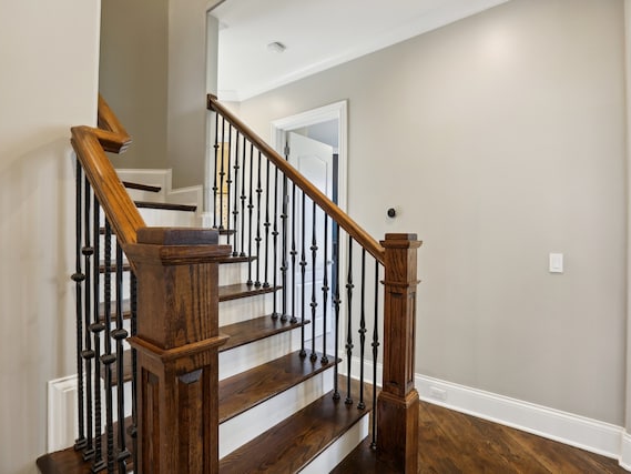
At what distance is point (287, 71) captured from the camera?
3.19 meters

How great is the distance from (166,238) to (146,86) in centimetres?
259

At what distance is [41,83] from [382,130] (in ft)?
7.03

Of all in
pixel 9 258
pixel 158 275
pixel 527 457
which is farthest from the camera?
pixel 527 457

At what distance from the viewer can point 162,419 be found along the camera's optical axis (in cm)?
65

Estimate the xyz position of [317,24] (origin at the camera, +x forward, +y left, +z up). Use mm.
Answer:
(2494, -18, 1576)

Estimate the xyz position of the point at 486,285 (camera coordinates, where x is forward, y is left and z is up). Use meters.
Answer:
(2.22, -1.14, -0.33)

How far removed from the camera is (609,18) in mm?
1831

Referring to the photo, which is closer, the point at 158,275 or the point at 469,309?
the point at 158,275

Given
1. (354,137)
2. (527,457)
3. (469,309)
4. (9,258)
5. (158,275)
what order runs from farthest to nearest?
1. (354,137)
2. (469,309)
3. (527,457)
4. (9,258)
5. (158,275)

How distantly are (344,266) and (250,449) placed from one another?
71.7 inches

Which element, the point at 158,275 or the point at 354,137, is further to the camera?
the point at 354,137

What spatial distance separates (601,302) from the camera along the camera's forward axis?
6.14 feet

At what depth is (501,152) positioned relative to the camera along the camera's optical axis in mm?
2159

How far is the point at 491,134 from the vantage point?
219 centimetres

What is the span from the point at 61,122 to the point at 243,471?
1.37 meters

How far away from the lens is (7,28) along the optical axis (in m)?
1.05

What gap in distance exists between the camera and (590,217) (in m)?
1.89

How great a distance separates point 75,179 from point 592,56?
8.65 feet

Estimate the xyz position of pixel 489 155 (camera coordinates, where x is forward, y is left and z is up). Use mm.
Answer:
(2203, -1156, 538)

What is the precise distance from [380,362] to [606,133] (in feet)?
6.84

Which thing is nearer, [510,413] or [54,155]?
[54,155]

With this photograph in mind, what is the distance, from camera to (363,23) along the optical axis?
248 centimetres
